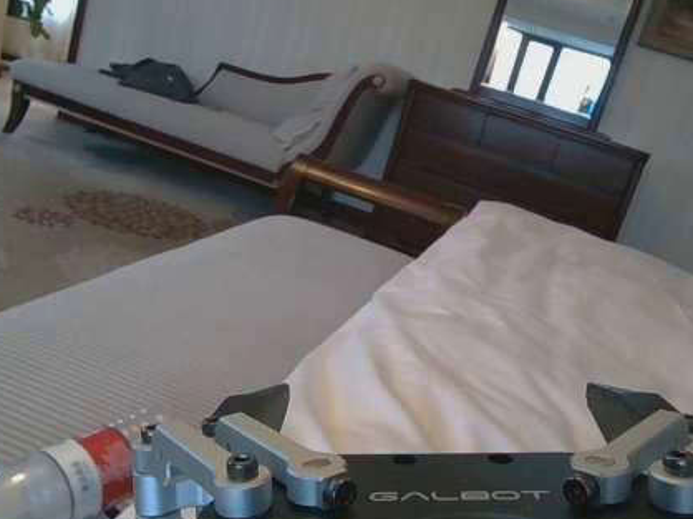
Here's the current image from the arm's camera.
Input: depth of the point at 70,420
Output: 0.66 m
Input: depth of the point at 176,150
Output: 3.09 m
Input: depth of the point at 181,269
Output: 1.11 m
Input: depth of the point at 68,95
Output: 3.17 m
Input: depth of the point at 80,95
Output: 3.16 m
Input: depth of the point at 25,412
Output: 0.65 m
